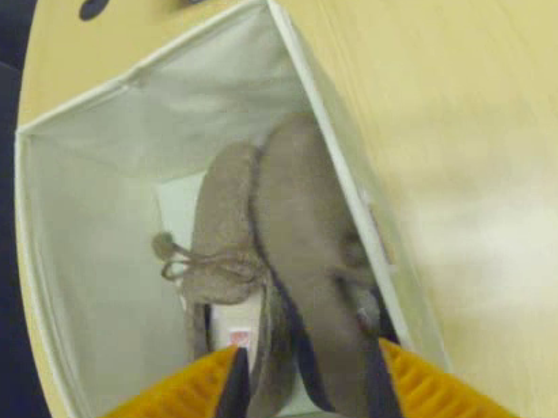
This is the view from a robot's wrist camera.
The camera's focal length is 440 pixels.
point-to-point distance the spot at x=448, y=65–the white fabric storage box at x=75, y=249 ... 33.3 cm
the spot at x=426, y=98 compared to the white fabric storage box at x=75, y=249, nearer ... The white fabric storage box at x=75, y=249
the spot at x=448, y=65 depth value ... 33.8 cm
the spot at x=455, y=148 ↔ the spot at x=478, y=341 distance ... 17.3 cm
